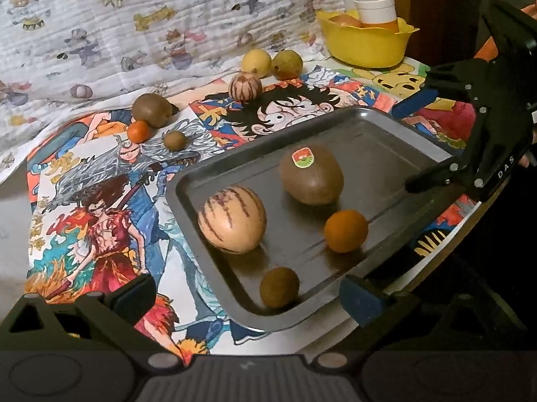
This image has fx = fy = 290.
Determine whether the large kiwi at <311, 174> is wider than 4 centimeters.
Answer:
yep
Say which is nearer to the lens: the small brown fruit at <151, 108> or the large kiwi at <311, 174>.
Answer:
the large kiwi
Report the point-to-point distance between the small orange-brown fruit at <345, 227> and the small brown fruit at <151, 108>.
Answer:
32 centimeters
